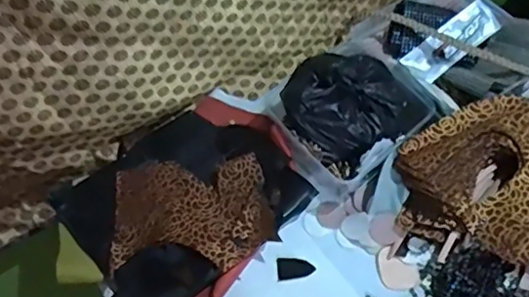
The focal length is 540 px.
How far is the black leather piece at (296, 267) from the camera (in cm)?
61.9
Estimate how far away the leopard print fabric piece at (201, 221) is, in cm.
63.1
